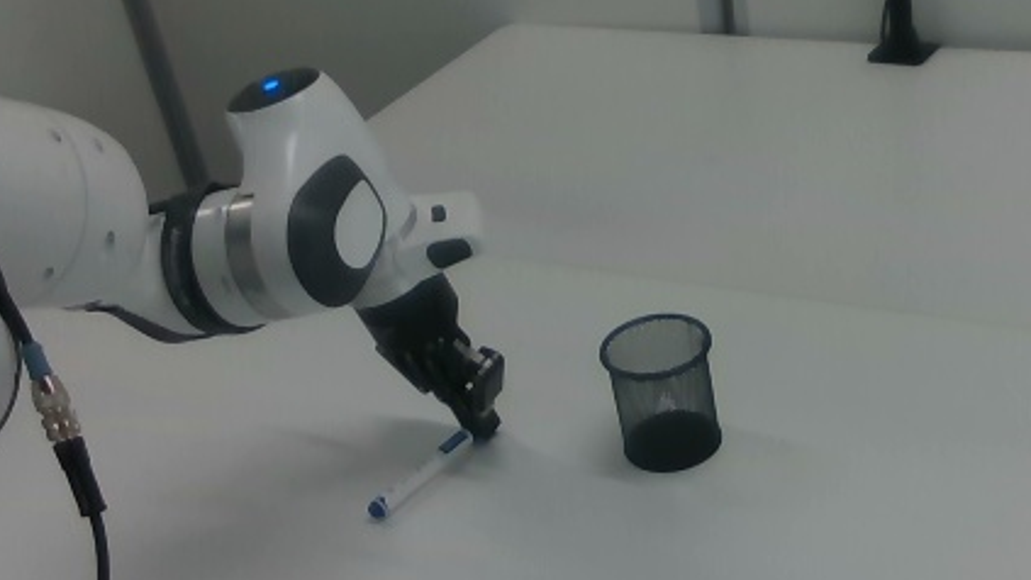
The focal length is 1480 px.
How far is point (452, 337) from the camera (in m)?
1.170
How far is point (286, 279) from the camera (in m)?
0.981
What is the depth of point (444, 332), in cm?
116.4
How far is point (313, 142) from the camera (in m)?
1.017
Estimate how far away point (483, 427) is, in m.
1.250
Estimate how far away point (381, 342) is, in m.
1.161
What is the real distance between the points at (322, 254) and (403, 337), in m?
0.174
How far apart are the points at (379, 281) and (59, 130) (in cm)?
35.8
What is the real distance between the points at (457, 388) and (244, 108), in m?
0.297
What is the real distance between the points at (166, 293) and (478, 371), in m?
0.255
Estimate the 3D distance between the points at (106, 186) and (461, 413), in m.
0.516
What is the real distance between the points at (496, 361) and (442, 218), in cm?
12.7
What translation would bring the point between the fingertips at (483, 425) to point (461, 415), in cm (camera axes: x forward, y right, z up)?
-0.9, -1.7, 0.9
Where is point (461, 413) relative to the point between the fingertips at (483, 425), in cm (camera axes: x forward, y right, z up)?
-1.0, -1.7, 1.1
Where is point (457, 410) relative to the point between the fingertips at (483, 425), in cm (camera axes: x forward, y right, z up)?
-1.5, -2.1, 1.3
